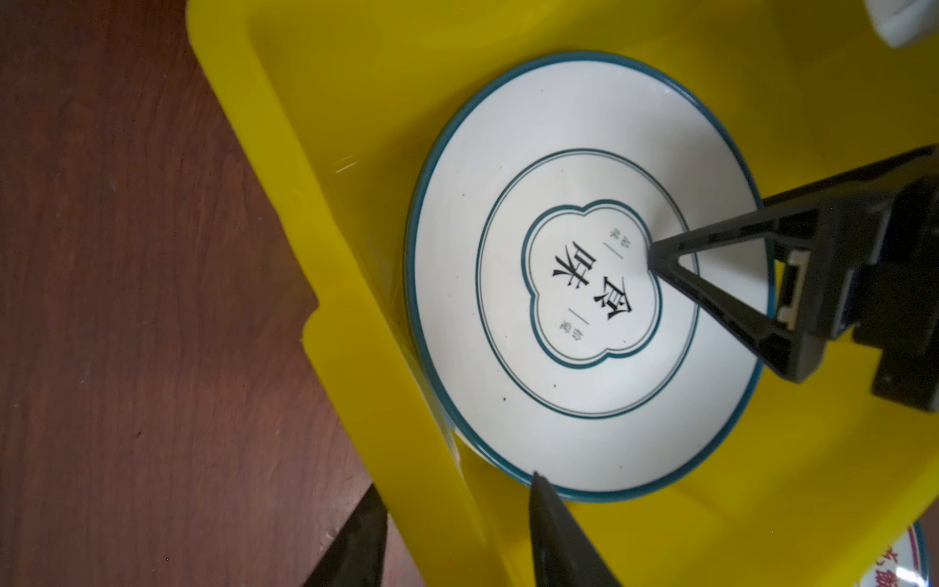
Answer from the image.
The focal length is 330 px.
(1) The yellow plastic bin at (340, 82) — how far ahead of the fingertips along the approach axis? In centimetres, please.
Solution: 7.5 centimetres
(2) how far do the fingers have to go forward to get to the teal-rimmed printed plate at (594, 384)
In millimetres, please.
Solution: 75 millimetres
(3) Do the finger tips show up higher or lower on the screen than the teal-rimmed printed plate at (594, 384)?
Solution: Lower
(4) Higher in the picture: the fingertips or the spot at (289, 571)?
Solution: The fingertips
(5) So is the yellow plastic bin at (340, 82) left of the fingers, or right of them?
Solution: Left
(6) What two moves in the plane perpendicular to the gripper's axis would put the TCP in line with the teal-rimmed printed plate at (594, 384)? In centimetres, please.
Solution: 7.2 centimetres to the right, 2.5 centimetres down
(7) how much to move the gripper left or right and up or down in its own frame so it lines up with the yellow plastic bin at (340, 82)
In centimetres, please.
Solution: 4.1 centimetres to the left, 10.1 centimetres up
